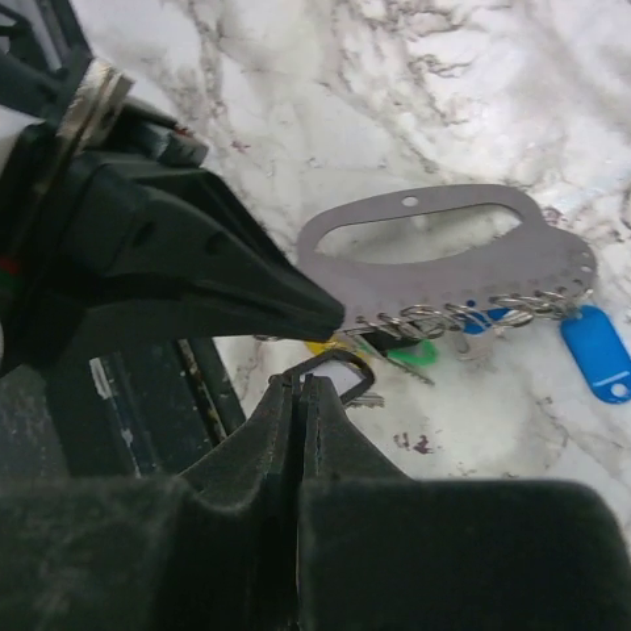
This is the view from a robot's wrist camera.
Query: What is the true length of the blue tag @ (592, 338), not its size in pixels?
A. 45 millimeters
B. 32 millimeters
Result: A
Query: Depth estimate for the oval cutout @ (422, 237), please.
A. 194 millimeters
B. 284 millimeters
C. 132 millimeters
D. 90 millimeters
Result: B
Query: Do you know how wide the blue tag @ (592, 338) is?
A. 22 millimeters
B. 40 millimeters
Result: A
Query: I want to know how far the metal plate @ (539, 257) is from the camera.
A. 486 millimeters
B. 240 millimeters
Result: B
